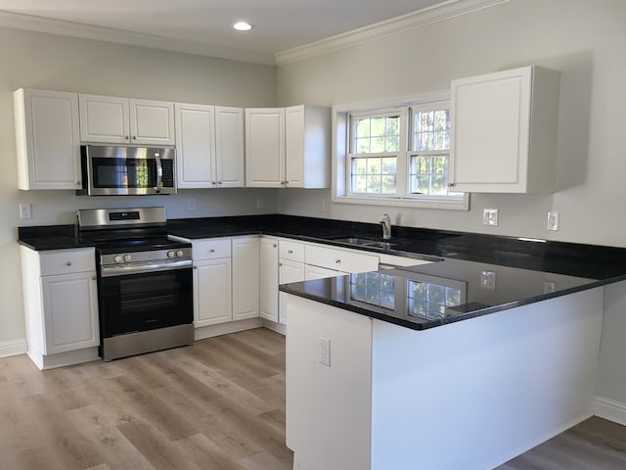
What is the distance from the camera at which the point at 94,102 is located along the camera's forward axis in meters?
4.33

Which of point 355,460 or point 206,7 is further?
point 206,7

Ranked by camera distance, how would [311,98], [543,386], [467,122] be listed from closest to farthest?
[543,386], [467,122], [311,98]

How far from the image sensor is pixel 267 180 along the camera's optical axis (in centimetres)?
522

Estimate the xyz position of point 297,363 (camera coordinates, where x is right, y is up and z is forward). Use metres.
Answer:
(-0.07, -0.60, 2.50)

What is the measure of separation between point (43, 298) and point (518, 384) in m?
3.25

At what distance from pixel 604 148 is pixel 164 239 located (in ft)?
11.3

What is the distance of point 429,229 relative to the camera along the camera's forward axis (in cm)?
422

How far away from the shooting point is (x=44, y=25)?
430cm

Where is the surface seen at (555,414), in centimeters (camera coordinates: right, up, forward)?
(134, -100, 298)

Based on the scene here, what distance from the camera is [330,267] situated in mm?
4273

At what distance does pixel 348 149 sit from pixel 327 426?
3166 millimetres

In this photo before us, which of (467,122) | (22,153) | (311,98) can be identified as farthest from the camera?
(311,98)

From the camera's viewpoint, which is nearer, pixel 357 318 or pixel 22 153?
pixel 357 318

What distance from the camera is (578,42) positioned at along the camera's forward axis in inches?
127

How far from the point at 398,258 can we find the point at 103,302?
7.44 ft

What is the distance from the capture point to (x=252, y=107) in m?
5.59

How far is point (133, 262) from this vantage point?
4191mm

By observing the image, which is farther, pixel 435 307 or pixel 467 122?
pixel 467 122

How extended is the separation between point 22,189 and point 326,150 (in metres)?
2.61

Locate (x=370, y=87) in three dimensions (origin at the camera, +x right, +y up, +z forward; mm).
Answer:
(496, 1277, 4656)

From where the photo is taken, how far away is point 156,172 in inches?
182

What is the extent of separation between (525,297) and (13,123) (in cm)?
401
